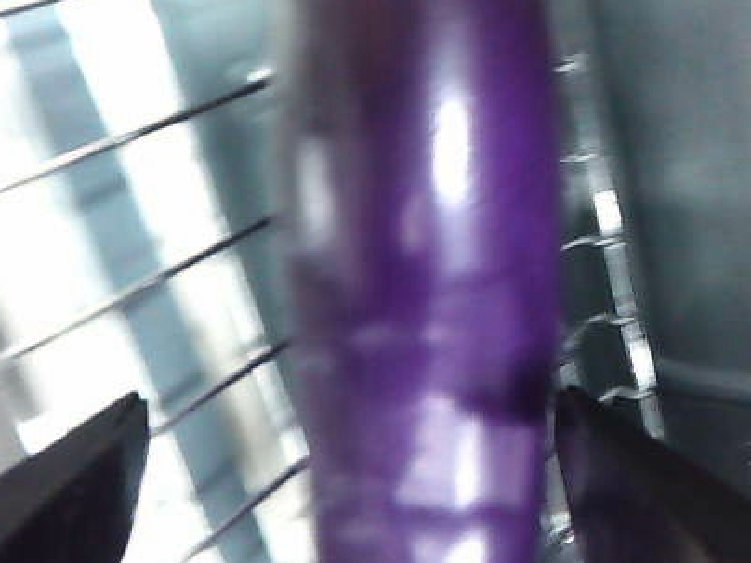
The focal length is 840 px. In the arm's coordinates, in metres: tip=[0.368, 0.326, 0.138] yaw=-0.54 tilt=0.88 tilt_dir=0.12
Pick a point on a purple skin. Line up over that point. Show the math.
Purple skin: at (419, 275)
Where the gripper would land: (357, 416)
Offset right in the picture ≈ -0.006 m, ignoring height (the point only appears right of the landing spot because of the viewpoint)
Offset up in the picture ≈ 0.020 m
Picture right, in the arm's axes = (cos(yaw), sin(yaw)) = (cos(-0.54), sin(-0.54)) = (0.858, -0.514)
Picture up, in the arm's axes = (-sin(yaw), cos(yaw)) = (0.514, 0.858)
Move = offset right × picture right + offset up × picture up = -0.006 × (0.858, -0.514) + 0.020 × (0.514, 0.858) = (0.005, 0.020) m
Target = tip + move = (0.368, 0.326) + (0.005, 0.020) = (0.373, 0.346) m
Length of the move = √(0.005² + 0.020²) = 0.021 m
Lined up before the move (within 0.02 m)? 0.021 ≥ 0.02, so no
